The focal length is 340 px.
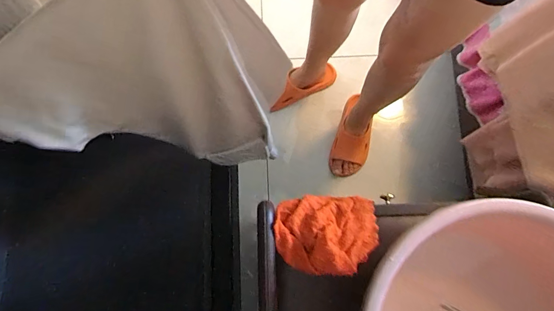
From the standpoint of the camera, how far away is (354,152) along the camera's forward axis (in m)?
1.036

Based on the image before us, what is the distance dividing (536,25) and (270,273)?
2.445ft

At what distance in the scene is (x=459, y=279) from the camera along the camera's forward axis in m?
0.802

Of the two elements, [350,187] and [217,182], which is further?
[350,187]

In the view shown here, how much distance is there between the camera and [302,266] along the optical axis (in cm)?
51.2

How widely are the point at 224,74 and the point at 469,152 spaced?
706 mm

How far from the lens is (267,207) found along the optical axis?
1.786 feet

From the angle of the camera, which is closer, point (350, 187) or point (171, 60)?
point (171, 60)

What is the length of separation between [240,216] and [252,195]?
0.245ft

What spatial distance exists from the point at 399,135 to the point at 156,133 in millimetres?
978

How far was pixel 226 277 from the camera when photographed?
3.164 feet

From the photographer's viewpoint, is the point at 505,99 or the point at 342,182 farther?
the point at 342,182

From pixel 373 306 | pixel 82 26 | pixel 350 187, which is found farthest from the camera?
pixel 350 187

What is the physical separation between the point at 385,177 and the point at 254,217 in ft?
1.805

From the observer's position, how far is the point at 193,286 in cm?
95.3

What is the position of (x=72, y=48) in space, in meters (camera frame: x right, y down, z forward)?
(-0.214, -0.112, 0.355)

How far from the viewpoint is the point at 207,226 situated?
39.87 inches

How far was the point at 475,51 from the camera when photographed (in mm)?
865

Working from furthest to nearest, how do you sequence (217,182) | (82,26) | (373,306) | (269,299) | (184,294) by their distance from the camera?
(217,182) → (184,294) → (269,299) → (373,306) → (82,26)

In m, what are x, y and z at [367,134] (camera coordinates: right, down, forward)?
(0.280, -0.064, 1.047)

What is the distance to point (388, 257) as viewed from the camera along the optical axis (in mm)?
413

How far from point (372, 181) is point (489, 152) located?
53.4 centimetres

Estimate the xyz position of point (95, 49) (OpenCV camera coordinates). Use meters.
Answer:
(-0.197, -0.115, 0.368)
